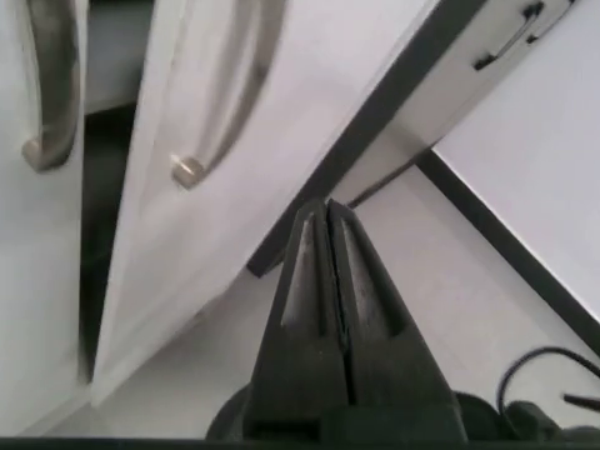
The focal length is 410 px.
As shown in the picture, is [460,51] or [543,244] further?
[543,244]

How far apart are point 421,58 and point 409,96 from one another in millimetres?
61

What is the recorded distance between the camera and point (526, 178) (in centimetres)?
120.6

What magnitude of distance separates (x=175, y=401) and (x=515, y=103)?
1.127m

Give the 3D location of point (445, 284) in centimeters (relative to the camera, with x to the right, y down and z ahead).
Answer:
(41.2, 16.9, 115.8)

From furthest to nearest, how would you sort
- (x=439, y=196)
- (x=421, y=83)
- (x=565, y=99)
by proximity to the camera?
(x=439, y=196) > (x=565, y=99) > (x=421, y=83)

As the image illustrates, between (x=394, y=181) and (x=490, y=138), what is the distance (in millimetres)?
306

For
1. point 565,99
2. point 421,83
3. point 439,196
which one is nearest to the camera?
point 421,83

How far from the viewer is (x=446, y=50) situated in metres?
0.477

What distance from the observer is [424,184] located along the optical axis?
1.336 meters

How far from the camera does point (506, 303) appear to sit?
49.11 inches

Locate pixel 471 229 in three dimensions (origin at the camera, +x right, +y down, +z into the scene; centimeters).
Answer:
(56.4, 1.5, 134.4)

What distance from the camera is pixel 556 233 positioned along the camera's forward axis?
1225 mm

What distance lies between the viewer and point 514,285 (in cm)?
130.5

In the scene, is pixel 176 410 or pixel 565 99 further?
pixel 565 99

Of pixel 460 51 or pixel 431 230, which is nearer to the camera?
pixel 460 51

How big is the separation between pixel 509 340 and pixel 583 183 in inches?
19.11

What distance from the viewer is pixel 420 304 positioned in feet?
3.527

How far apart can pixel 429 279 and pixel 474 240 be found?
28.8 cm

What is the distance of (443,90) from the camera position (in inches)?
25.55

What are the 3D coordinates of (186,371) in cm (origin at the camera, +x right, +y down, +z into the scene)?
(-19.0, 24.7, 67.5)

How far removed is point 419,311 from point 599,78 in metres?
0.729

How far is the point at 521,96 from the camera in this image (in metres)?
1.121
